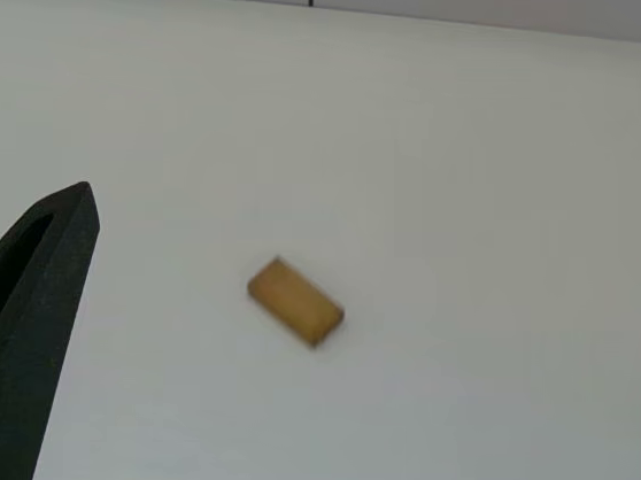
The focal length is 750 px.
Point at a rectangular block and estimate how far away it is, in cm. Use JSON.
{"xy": [282, 288], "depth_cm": 47.3}
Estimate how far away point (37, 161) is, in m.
0.555
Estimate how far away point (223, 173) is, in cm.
55.7
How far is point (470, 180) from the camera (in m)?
0.566
